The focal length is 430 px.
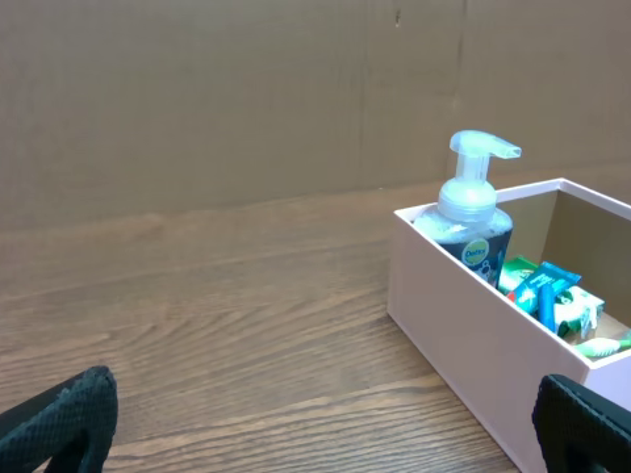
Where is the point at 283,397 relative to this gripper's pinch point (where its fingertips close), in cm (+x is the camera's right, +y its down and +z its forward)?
(-2.5, 8.2, 21.4)

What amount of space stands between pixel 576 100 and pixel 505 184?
0.18m

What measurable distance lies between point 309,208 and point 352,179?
9.0 cm

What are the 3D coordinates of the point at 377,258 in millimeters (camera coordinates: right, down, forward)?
(70, 24, 473)

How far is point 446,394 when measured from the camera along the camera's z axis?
0.30m

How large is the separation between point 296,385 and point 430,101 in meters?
0.46

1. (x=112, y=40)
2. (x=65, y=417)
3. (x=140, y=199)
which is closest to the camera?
(x=65, y=417)

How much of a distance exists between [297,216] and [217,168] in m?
0.13

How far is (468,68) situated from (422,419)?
49.8cm

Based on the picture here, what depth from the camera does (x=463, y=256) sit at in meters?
0.32

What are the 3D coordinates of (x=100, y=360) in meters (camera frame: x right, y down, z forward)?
(-0.172, 0.100, 0.346)

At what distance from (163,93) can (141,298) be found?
0.26 meters

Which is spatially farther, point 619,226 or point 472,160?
point 619,226

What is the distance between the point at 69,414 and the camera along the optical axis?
0.08 meters

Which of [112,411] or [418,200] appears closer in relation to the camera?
[112,411]

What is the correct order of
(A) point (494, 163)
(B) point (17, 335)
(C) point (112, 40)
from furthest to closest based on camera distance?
(A) point (494, 163), (C) point (112, 40), (B) point (17, 335)

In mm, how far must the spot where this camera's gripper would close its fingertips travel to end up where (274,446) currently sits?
207

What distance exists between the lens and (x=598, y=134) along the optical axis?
0.70 metres

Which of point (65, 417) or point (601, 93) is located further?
point (601, 93)

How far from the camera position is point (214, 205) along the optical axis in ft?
1.99

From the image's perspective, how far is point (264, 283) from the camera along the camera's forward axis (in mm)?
438

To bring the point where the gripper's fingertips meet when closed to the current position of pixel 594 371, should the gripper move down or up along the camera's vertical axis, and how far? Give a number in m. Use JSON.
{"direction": "down", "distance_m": 0.029}

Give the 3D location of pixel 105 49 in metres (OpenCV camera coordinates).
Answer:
(-0.237, -0.212, 0.487)

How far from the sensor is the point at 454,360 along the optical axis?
11.75 inches

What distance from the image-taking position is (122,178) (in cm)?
56.0

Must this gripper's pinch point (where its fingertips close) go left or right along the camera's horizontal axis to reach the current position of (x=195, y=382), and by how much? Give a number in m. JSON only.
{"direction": "left", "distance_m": 0.092}

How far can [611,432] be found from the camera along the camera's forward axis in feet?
0.23
